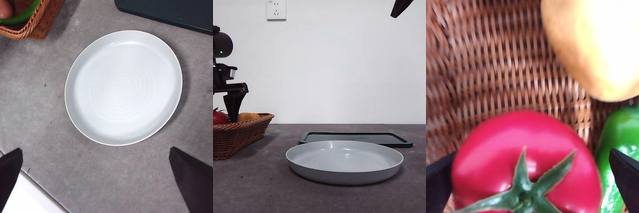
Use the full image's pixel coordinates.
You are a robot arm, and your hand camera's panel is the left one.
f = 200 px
Query: What's the shallow grey round plate seen at column 123, row 86's width?
Result: 186 millimetres
Query: depth of the shallow grey round plate seen at column 123, row 86
Result: 320 millimetres
